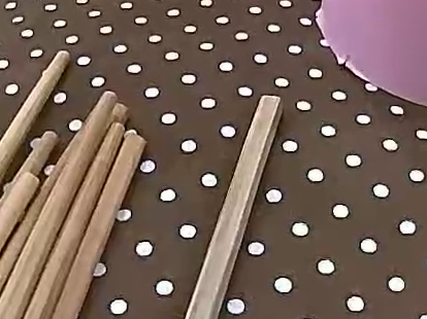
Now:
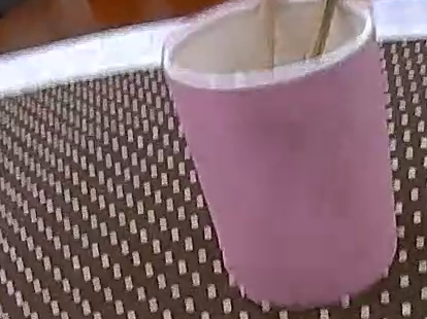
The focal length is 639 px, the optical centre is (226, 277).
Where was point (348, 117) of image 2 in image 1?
out of view
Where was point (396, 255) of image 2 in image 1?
out of view
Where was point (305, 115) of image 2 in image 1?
out of view
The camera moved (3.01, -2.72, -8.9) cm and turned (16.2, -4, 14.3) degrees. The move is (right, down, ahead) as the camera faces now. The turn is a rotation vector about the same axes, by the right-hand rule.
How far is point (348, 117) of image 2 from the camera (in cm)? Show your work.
Same point in image 1: out of view, so can't triangulate
Depth by eye ≈ 21.5 cm
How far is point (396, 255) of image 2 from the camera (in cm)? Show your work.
Same point in image 1: out of view, so can't triangulate
Depth by eye ≈ 28.1 cm
